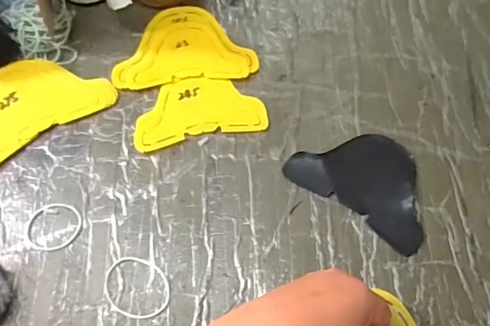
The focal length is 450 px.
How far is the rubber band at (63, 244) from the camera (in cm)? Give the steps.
Edges: (26, 227), (82, 227)
True size ~ 5.0 cm
Apparent size = 82 - 26 = 56 px
Depth = focal length * true size / apparent size = 450 * 5.0 / 56 = 40.2 cm
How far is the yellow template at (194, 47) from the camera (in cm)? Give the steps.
Edges: (110, 77), (259, 61)
True size ~ 16.0 cm
Apparent size = sqrt((259 - 110)**2 + (77 - 61)**2) = 150 px
Depth = focal length * true size / apparent size = 450 * 16.0 / 150 = 48.0 cm
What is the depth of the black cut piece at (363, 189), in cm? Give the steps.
Edges: (291, 155), (423, 243)
True size ~ 15.1 cm
Apparent size = sqrt((423 - 291)**2 + (243 - 155)**2) = 159 px
Depth = focal length * true size / apparent size = 450 * 15.1 / 159 = 42.7 cm
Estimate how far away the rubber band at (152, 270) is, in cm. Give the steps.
Edges: (103, 288), (170, 288)
True size ~ 5.7 cm
Apparent size = 170 - 103 = 67 px
Depth = focal length * true size / apparent size = 450 * 5.7 / 67 = 38.3 cm
